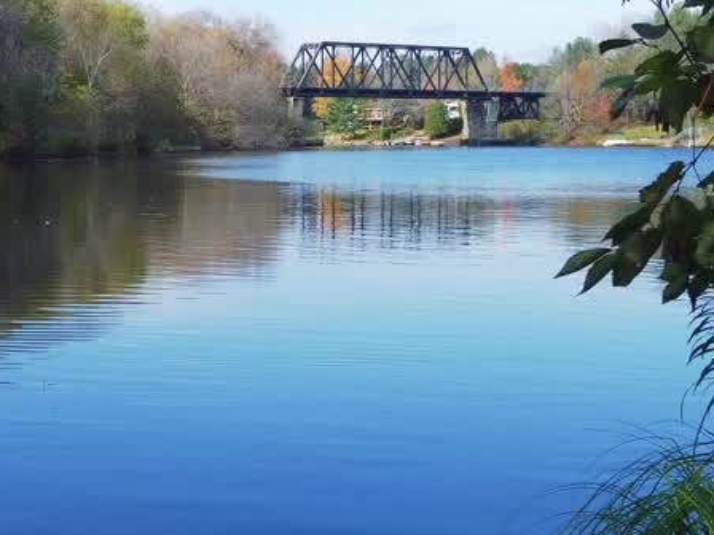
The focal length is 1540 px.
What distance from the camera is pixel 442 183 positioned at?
45.6 metres

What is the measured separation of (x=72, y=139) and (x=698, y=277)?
56.4 metres

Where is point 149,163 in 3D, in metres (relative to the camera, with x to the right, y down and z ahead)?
(-8.02, -4.02, 58.70)

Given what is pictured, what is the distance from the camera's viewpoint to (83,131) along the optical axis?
2381 inches

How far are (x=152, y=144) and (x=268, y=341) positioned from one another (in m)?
57.8

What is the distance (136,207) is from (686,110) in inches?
1032

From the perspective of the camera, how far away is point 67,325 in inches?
530

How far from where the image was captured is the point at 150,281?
56.1 ft

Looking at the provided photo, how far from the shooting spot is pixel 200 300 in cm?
1556

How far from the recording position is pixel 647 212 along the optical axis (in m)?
3.99

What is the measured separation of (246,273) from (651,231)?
14.5 metres

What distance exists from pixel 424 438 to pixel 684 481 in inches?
149

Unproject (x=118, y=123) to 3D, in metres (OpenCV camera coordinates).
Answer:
(-10.06, -6.09, 64.15)

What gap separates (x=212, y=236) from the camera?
2337 cm

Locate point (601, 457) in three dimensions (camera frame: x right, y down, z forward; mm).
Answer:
(1365, 1068, 8939)

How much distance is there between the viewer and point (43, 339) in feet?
41.4

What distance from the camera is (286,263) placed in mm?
19656

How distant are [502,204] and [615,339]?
70.2 feet
